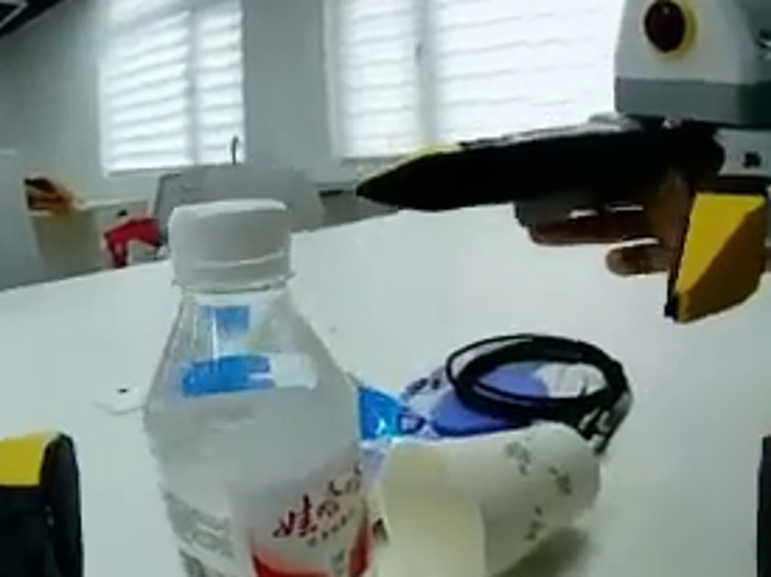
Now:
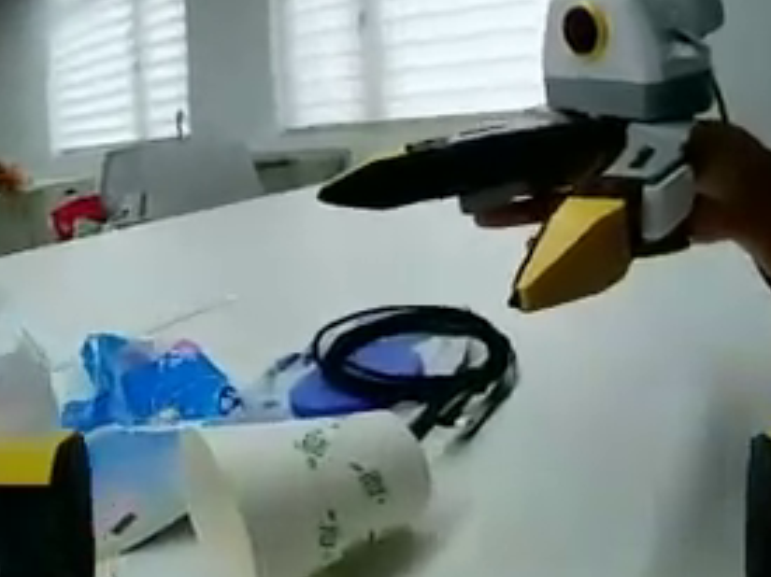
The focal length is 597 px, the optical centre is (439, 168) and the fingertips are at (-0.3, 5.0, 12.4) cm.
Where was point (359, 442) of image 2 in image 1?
[551, 450]
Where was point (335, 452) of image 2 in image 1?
[537, 459]
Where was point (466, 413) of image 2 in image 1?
[599, 430]
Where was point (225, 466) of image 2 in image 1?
[453, 472]
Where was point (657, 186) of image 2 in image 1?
out of view
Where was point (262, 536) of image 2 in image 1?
[491, 529]
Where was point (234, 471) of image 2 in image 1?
[460, 477]
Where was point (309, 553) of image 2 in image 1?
[516, 545]
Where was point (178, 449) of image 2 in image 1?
[383, 462]
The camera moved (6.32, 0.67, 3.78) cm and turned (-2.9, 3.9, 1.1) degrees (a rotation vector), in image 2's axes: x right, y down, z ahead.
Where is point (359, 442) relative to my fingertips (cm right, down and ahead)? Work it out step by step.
Same point in image 1: (551, 450)
Lens distortion: too large to triangulate
Depth ≈ 20.3 cm
Right of the camera ≈ -3.0 cm
Down from the camera ≈ 10.1 cm
From the fingertips = (right, down, depth) - fingertips = (-3.0, 10.1, 20.3) - (-0.3, 5.0, 12.4) = (-2.7, 5.1, 7.9) cm
Between the fingers? no
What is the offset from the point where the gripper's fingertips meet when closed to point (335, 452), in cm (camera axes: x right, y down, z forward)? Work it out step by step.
Same point in image 1: (537, 459)
Lens distortion: too large to triangulate
Depth ≈ 19.2 cm
Right of the camera ≈ -3.7 cm
Down from the camera ≈ 10.1 cm
From the fingertips = (right, down, depth) - fingertips = (-3.7, 10.1, 19.2) - (-0.3, 5.0, 12.4) = (-3.4, 5.1, 6.8) cm
Between the fingers? no
